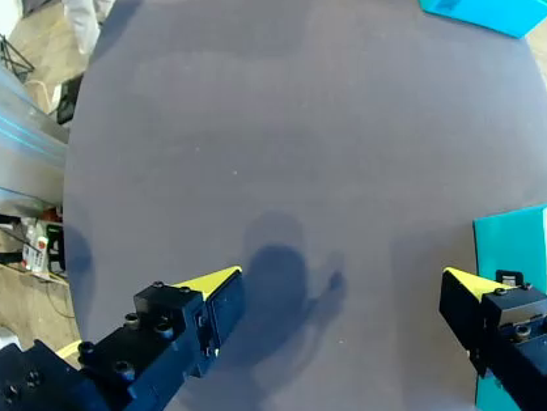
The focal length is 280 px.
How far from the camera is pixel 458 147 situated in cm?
34.7

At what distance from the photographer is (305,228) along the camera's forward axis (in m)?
0.34

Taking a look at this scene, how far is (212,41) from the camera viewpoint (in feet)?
1.23

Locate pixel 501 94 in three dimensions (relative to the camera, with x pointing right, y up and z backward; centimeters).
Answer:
(41.9, 20.4, -35.3)

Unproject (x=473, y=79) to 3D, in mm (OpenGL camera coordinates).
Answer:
(347, 225, -357)

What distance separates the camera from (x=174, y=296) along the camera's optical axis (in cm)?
8.3

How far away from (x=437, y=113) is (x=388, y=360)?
38.4 centimetres

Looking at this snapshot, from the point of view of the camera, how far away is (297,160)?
0.35 metres

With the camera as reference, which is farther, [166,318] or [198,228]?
[198,228]

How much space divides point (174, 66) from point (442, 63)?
0.45 meters

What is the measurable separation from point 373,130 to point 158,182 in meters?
0.31

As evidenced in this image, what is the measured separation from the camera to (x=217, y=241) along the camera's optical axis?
1.137 feet

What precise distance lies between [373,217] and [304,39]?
28.9 centimetres

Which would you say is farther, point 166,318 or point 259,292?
point 259,292

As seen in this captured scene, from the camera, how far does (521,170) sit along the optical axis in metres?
0.34

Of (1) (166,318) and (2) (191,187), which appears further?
(2) (191,187)

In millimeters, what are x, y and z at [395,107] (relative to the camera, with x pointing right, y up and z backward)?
(176, 143, -356)

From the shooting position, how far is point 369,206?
34.4 centimetres

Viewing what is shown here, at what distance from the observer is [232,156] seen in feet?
1.17

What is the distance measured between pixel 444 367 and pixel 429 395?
0.06m

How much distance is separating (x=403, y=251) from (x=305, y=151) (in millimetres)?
189
